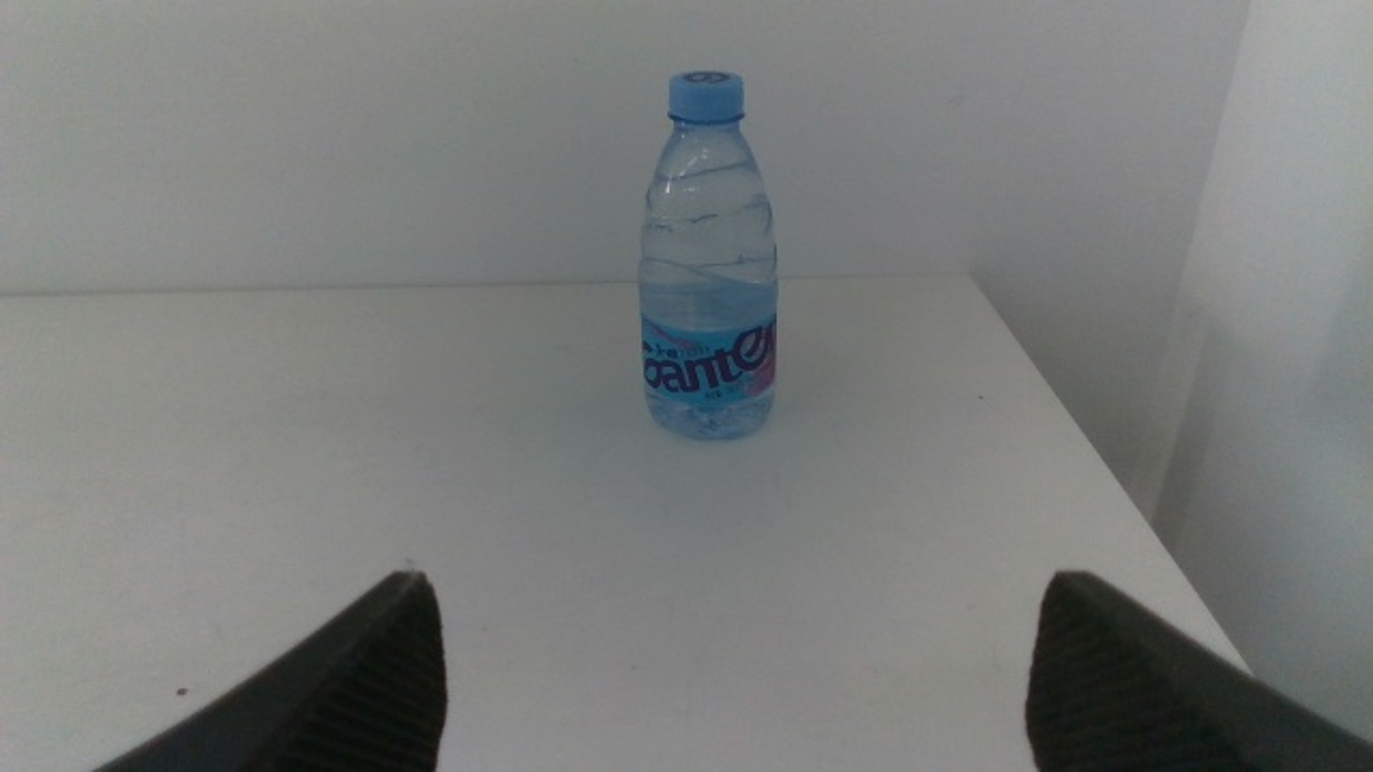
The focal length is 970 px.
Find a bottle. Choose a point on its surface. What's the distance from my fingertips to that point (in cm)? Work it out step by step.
Where the fingertips would meet: at (741, 643), depth ~ 11.9 cm
Bottle: at (713, 256), depth ~ 41.8 cm
Ahead = object depth - fingertip depth = 41.8 - 11.9 = 29.9 cm
Right of the fingertips ~ 0.5 cm
Down from the fingertips ~ -8.7 cm
Straight-line distance = sqrt(ahead**2 + right**2 + down**2) = sqrt(29.9**2 + 0.5**2 + (-8.7)**2) = 31.1 cm
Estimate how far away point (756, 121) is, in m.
0.58
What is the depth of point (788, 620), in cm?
36.0
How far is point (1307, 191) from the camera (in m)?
0.51
